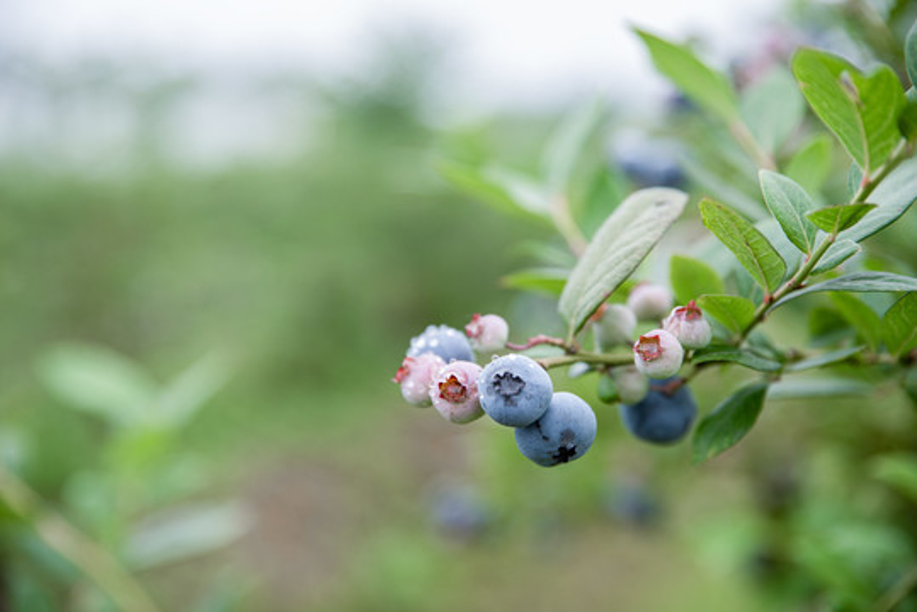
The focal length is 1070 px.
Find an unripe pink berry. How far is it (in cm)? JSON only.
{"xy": [456, 391], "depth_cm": 19.0}
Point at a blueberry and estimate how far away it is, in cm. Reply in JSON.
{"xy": [558, 432], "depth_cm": 19.0}
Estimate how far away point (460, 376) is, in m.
0.189
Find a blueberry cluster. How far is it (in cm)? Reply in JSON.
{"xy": [535, 390], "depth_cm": 18.5}
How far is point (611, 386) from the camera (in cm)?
20.7
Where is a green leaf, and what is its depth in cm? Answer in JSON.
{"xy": [618, 250], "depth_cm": 20.3}
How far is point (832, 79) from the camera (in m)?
0.191
